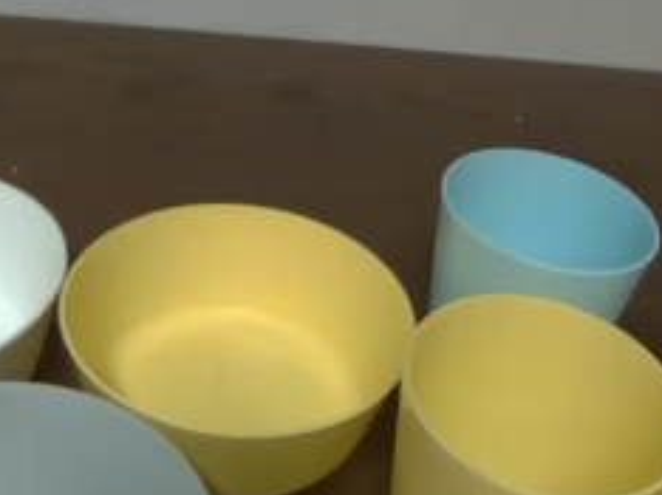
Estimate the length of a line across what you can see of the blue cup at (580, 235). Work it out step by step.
True span ≈ 7.5 cm
Endpoints: (440, 228), (657, 239)
Apparent span = √((657 - 440)² + (239 - 228)²) = 217 px
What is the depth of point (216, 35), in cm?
60.7
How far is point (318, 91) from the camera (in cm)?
55.8
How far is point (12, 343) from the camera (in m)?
0.277
